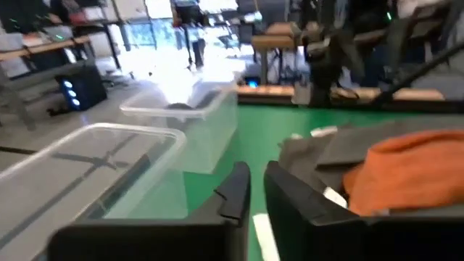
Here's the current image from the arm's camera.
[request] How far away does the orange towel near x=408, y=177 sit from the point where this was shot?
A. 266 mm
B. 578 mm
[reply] A
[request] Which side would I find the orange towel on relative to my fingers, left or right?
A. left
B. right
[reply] B
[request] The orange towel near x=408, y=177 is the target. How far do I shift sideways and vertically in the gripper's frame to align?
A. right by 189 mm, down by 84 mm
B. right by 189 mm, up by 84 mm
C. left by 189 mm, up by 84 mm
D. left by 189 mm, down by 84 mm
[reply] A
